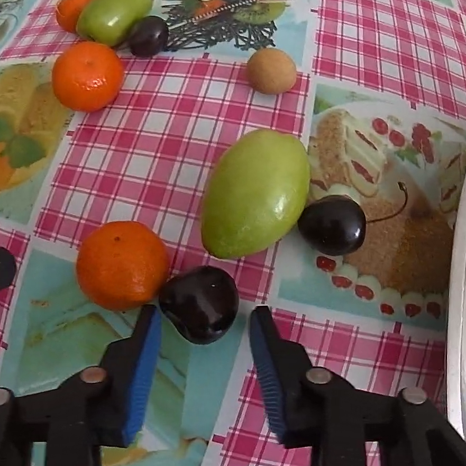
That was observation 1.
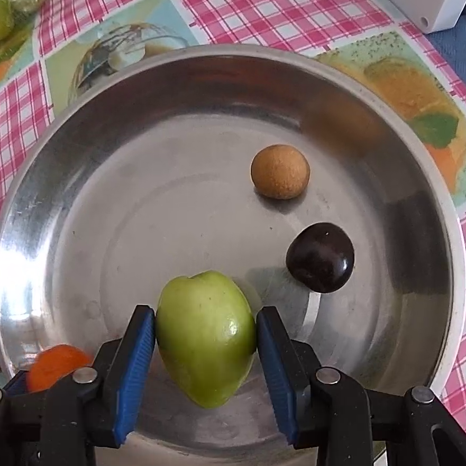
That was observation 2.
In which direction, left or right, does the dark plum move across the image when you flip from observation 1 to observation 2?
right
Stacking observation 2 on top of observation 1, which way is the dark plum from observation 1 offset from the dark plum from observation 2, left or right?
left
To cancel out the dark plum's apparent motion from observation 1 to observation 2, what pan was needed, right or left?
right
